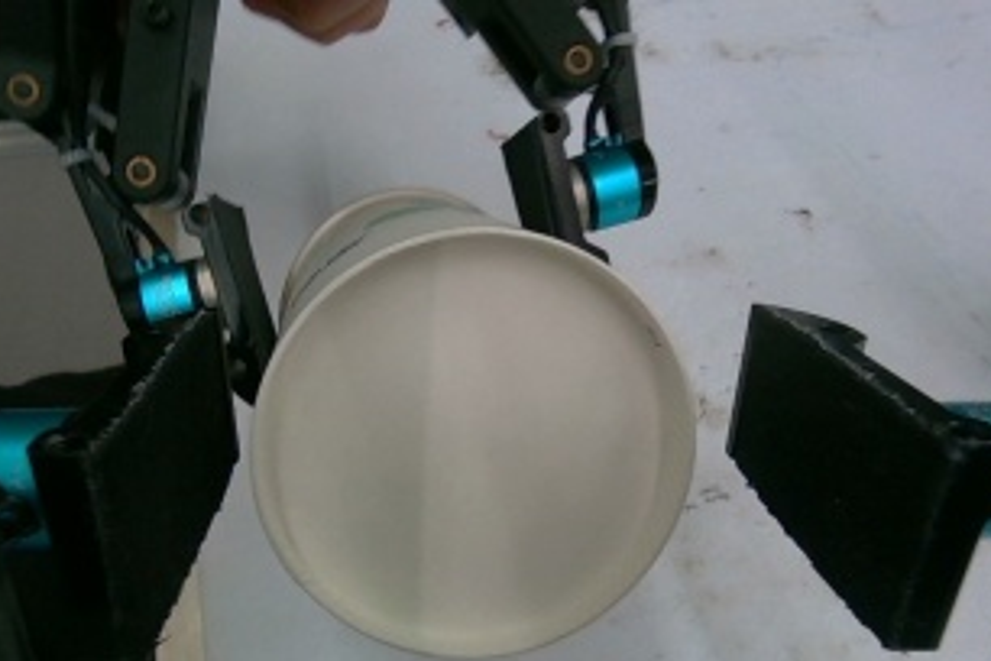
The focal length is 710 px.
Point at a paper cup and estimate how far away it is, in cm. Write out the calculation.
Location: (471, 429)
Edges: (272, 356), (671, 526)
Apparent size = √((671 − 272)² + (526 − 356)²) = 434 px
True size ≈ 5.7 cm
Distance = focal length × true size ÷ apparent size = 710 × 5.7 ÷ 434 = 9.3 cm
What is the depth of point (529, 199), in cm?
13.7
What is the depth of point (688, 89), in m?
0.34
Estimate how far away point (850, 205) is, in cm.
29.9
